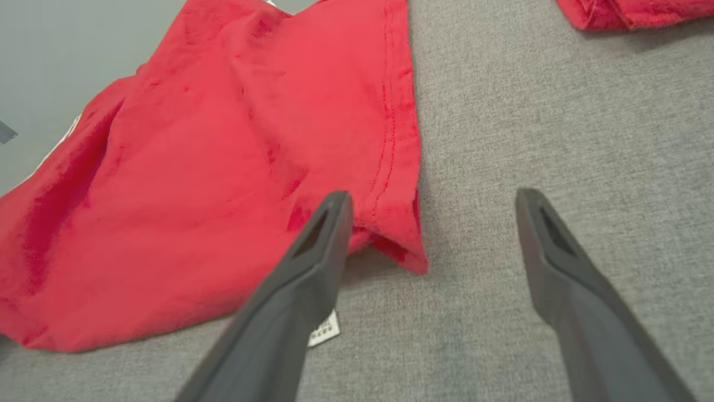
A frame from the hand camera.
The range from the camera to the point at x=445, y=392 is 12.5 cm.
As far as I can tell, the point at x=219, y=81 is 31.1 cm from the camera.
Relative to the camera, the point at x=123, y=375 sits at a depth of 19.3 cm.
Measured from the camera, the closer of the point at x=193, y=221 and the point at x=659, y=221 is the point at x=659, y=221.
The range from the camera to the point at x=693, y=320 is 10.1 cm.
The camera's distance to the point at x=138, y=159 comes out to 29.4 cm.
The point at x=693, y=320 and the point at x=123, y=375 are 21.4 cm apart.
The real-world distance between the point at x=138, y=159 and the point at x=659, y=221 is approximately 30.0 cm.
